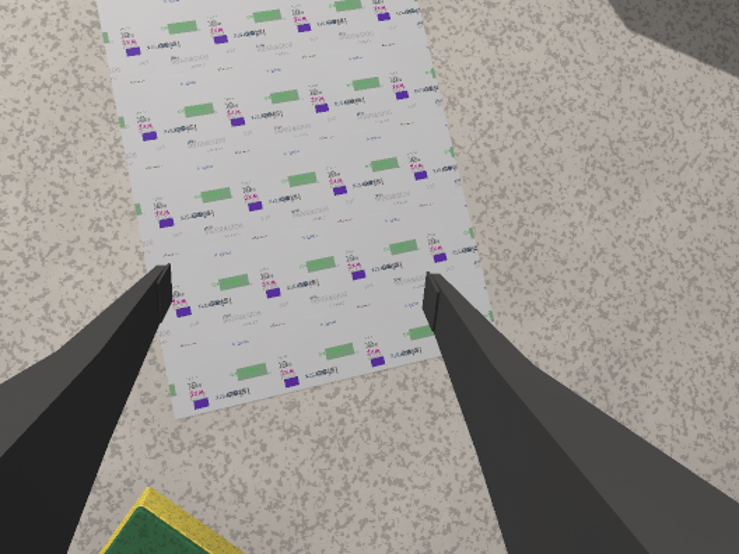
In gripper-forward terms, how far away is the sheet of paper at <284, 155> from the tips? Report lengths in millimeters. Answer: Roughly 199 millimetres.
What's the remaining forward stroke to the surface at <438, 521>? Report lengths in millimeters. Answer: Roughly 107 millimetres.
How far is the sheet of paper at <284, 155> displaced sideways from the gripper fingers? Report lengths in millimeters. Answer: Left by 11 millimetres.
Across and up/down, how far is the surface at <438, 521> from where the TCP is pointing? Report lengths in millimeters. Answer: Right by 85 millimetres / down by 210 millimetres.
What's the planar correction from the current tool axis to the surface at <461, 133>? Report lengths in millimeters. Answer: Right by 107 millimetres / up by 9 millimetres.
How far ahead, along the approach direction, is the surface at <461, 133> from the gripper fingers? Report lengths in millimeters. Answer: Roughly 223 millimetres.
Project the fingertip-to-surface at <245, 23> vector onto the approach axis: how long is it? Report lengths in millimeters. Answer: Roughly 236 millimetres.
According to the camera on the gripper, do we move up or down to point at the surface at <245, 23>? Answer: Up.
